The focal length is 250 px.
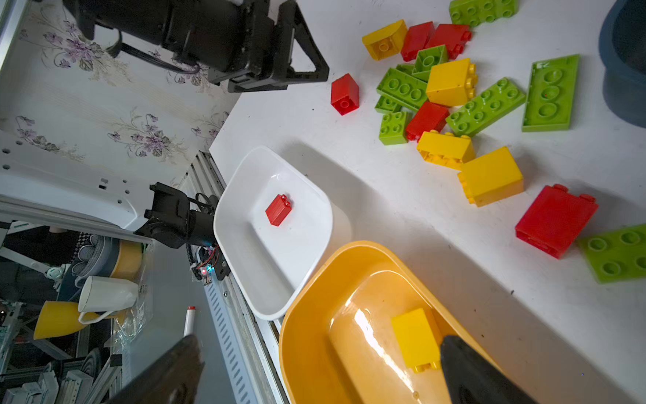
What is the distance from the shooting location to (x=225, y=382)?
38.1 centimetres

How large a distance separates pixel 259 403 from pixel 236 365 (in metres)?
0.070

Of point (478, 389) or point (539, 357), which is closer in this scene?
point (478, 389)

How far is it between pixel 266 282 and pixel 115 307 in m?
0.587

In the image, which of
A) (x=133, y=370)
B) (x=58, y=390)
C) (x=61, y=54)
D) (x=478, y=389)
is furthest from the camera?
(x=58, y=390)

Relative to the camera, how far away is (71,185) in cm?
31.4

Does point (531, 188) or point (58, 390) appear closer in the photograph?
point (531, 188)

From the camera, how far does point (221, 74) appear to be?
255 mm

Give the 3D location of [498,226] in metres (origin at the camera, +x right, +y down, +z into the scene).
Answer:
(0.161, 0.021, 0.230)

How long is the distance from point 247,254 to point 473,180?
32.9 centimetres

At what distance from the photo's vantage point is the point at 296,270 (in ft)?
1.183

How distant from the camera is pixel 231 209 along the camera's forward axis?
443 millimetres

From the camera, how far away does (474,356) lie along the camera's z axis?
0.080 meters

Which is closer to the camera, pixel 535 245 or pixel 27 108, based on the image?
pixel 535 245

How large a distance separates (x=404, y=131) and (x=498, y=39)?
0.134m

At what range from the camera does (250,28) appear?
22.0 cm

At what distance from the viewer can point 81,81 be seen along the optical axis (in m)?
0.533

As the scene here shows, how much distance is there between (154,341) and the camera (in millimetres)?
560

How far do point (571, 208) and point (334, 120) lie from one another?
0.304 metres

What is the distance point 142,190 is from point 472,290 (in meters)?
0.462

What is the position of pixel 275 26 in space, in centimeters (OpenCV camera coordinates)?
(-4.4, -14.8, 22.5)

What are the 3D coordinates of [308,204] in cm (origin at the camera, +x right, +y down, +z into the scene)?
(-2.3, 0.4, 38.3)

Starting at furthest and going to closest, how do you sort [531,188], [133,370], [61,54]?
1. [133,370]
2. [61,54]
3. [531,188]
